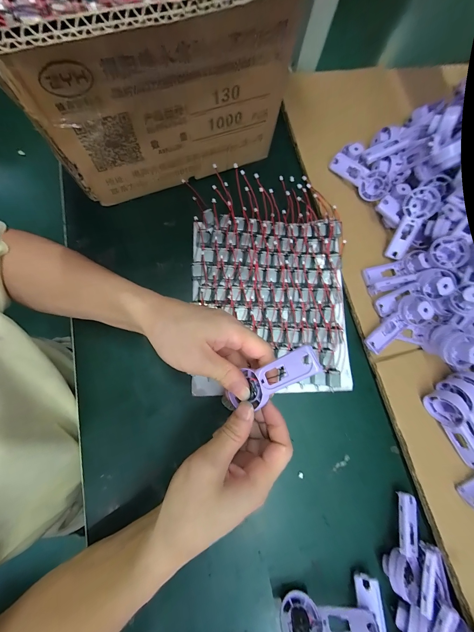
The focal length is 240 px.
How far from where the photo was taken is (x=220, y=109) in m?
0.28

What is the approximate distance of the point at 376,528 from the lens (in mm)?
283

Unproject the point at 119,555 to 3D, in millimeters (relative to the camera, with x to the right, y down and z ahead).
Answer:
(-97, 196, 197)

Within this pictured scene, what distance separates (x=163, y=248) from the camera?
1.137ft

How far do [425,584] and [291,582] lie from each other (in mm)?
139

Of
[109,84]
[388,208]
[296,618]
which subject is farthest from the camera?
[388,208]

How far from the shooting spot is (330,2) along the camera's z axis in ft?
1.15

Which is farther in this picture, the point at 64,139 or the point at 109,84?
the point at 64,139

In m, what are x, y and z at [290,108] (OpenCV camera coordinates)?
(0.091, -0.354, 0.412)

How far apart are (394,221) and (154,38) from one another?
0.34m

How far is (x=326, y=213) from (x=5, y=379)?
424 millimetres

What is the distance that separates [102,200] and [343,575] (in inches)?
21.81

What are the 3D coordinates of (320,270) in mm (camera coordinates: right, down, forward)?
(117, -63, 338)

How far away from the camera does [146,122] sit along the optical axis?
0.856 feet

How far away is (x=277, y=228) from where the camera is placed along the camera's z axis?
1.146 feet

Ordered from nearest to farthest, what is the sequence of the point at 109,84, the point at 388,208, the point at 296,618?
the point at 109,84 < the point at 296,618 < the point at 388,208

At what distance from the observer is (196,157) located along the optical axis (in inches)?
13.04

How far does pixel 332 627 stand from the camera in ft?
0.78

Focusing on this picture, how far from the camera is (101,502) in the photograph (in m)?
0.26

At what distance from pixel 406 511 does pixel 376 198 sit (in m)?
0.41

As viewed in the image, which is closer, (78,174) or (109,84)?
(109,84)

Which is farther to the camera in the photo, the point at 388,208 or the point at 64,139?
the point at 388,208

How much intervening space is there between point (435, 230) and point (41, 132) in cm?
47.1
